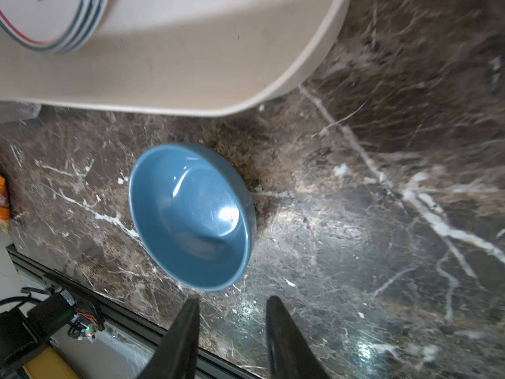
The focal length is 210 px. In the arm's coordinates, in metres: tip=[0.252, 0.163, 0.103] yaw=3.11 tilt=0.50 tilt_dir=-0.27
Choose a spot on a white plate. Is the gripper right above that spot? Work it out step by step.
White plate: pixel (42, 24)
Going straight down, the gripper lands at: (285, 216)
Gap right in the picture ≈ -0.221 m
Gap up in the picture ≈ 0.143 m
Picture right, in the arm's axes = (cos(yaw), sin(yaw)) = (cos(3.11), sin(3.11)) = (-1.000, 0.032)
Picture up, in the arm's axes = (-sin(yaw), cos(yaw)) = (-0.032, -1.000)
Move = gap right × picture right + gap up × picture up = -0.221 × (-1.000, 0.032) + 0.143 × (-0.032, -1.000) = (0.216, -0.150) m
Target = tip + move = (0.252, 0.163) + (0.216, -0.150) = (0.468, 0.013) m
Distance to move = √(0.216² + (-0.150)²) = 0.263 m
Lined up (within 0.02 m)? 0.263 ≥ 0.02, so no
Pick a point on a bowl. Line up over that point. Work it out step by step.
Bowl: pixel (192, 207)
Going straight down, the gripper lands at: (285, 216)
Gap right in the picture ≈ -0.090 m
Gap up in the picture ≈ -0.009 m (measured parallel to the ground, though from here the point appears above the landing spot)
Picture right, in the arm's axes = (cos(yaw), sin(yaw)) = (cos(3.11), sin(3.11)) = (-1.000, 0.032)
Picture up, in the arm's axes = (-sin(yaw), cos(yaw)) = (-0.032, -1.000)
Move = gap right × picture right + gap up × picture up = -0.090 × (-1.000, 0.032) + (-0.009) × (-0.032, -1.000) = (0.090, 0.006) m
Target = tip + move = (0.252, 0.163) + (0.090, 0.006) = (0.342, 0.169) m
Distance to move = √(0.090² + 0.006²) = 0.090 m
Lined up already (within 0.02 m)? 0.090 ≥ 0.02, so no
